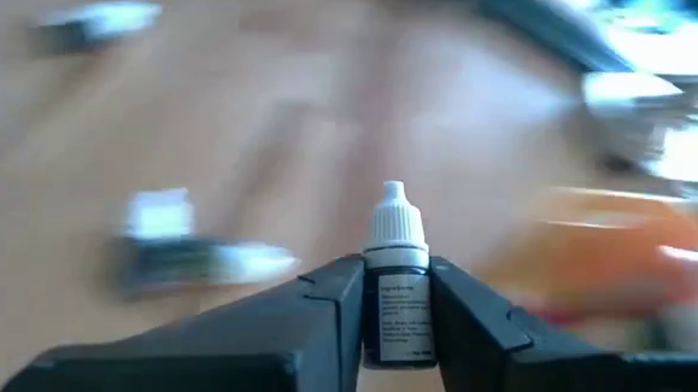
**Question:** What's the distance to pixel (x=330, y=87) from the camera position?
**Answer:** 26.2 centimetres

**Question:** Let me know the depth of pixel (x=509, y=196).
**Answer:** 27.6 centimetres

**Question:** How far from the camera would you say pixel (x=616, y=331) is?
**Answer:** 18.2 centimetres

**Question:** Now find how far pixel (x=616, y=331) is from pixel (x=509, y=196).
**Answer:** 11.5 centimetres

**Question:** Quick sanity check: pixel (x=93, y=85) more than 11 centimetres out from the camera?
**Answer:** Yes

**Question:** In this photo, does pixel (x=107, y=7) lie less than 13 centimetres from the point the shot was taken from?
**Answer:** No

